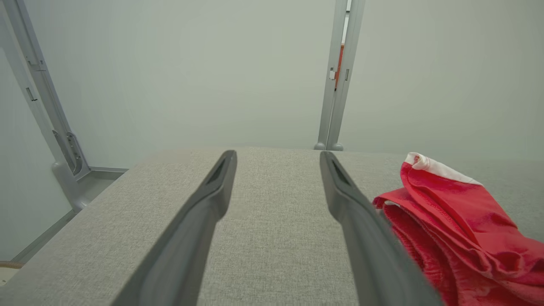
(1) What is the distance between the camera and the pale wall at (191, 76)? Roughly is fine.
Solution: 69 cm
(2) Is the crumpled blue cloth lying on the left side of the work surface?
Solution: No, the crumpled cloth is red with a white edge, and it lies on the right side.
(3) Estimate the camera's range to the white waistband at (438, 170). Roughly is fine.
Solution: 24 cm
(4) Farther one, the red garment at (458, 229) or the surface at (264, 15)?
Solution: the surface at (264, 15)
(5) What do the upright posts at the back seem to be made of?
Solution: They seem to be made of grey metal.
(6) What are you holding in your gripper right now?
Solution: Nothing, it's empty.
